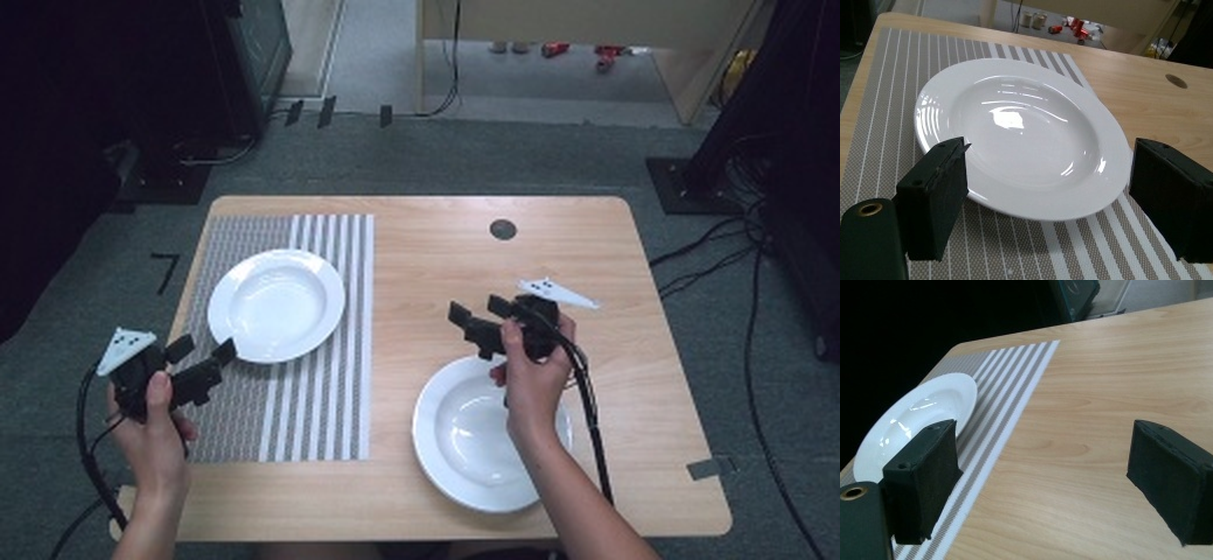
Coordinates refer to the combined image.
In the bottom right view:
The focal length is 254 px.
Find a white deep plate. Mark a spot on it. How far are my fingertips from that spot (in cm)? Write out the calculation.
Where the fingertips would meet: at (1042, 439), depth ≈ 11.2 cm
White deep plate: at (912, 417), depth ≈ 41.9 cm
Forward = object depth - fingertip depth = 41.9 - 11.2 = 30.7 cm
Right of the fingertips ≈ -19.0 cm
Down from the fingertips ≈ -1.4 cm
Straight-line distance = sqrt(forward^2 + right^2 + down^2) = sqrt(30.7^2 + (-19.0)^2 + (-1.4)^2) = 36.1 cm
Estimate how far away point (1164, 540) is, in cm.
17.2
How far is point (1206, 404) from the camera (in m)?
0.223
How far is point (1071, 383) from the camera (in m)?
0.326
